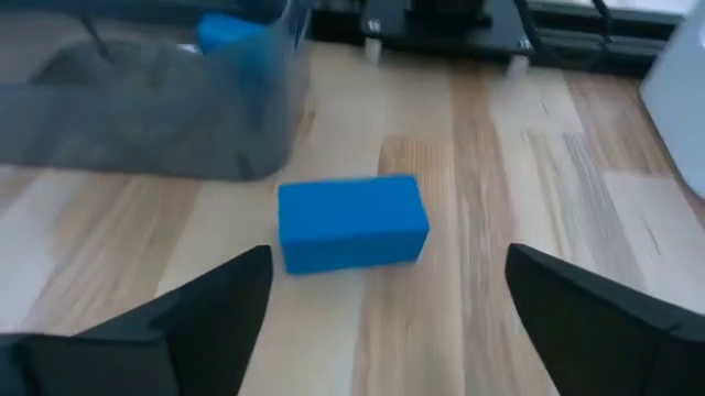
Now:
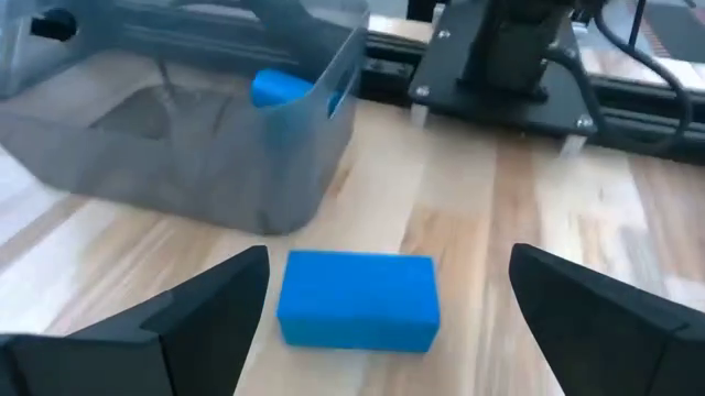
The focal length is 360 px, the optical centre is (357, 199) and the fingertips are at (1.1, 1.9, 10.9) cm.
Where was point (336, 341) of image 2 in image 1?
[335, 262]
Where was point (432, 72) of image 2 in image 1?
[380, 5]
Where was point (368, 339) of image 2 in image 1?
[366, 255]
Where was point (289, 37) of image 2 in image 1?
out of view
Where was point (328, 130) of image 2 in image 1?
[294, 69]
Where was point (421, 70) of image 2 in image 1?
[369, 5]
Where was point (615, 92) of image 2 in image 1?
[548, 15]
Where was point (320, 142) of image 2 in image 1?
[289, 81]
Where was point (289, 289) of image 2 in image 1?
[286, 220]
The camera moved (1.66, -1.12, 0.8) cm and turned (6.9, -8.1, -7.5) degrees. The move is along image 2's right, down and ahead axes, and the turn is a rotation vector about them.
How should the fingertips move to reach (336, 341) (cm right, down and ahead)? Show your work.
Match in image 1: (335, 262)
Lens distortion: small
With the camera's turn undone = (335, 262) rotated by (-6.9, 8.1, 7.5) degrees = (375, 308)
Shift in x = 375 - 336 = 39 px
Pixels from centre = 375 - 357 = 18 px
Depth = (focal length · move right - pixels from centre · move ahead) / shift = (360 · 1.66 - 18 · 0.8) / 39 = (597.6 - 14.4) / 39 = 583.2 / 39 = 15.0 cm
Right of the camera = (x - centre x) · depth / focal length = (336 - 357) · 15.0 / 360 = -0.9 cm
Down from the camera = (y - centre y) · depth / focal length = (341 - 199) · 15.0 / 360 = 5.9 cm
From the fingertips = (right, down, depth) - fingertips = (-0.9, 5.9, 15.0) - (1.1, 1.9, 10.9) = (-2.0, 4.0, 4.1) cm
Would closing now pinch that exact spot? no
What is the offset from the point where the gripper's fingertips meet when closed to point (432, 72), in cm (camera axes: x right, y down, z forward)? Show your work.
Match in image 1: (380, 5)
Lens distortion: small
With the camera's turn undone = (380, 5) rotated by (-6.9, 8.1, 7.5) degrees = (451, 62)
Shift in x = 451 - 432 = 19 px
Pixels from centre = 451 - 357 = 94 px
Depth = (focal length · move right - pixels from centre · move ahead) / shift = (360 · 1.66 - 94 · 0.8) / 19 = (597.6 - 75.2) / 19 = 522.4 / 19 = 27.5 cm
Right of the camera = (x - centre x) · depth / focal length = (432 - 357) · 27.5 / 360 = 5.7 cm
Down from the camera = (y - centre y) · depth / focal length = (72 - 199) · 27.5 / 360 = -9.7 cm
From the fingertips = (right, down, depth) - fingertips = (5.7, -9.7, 27.5) - (1.1, 1.9, 10.9) = (4.6, -11.6, 16.6) cm
Would closing now pinch that exact spot? no
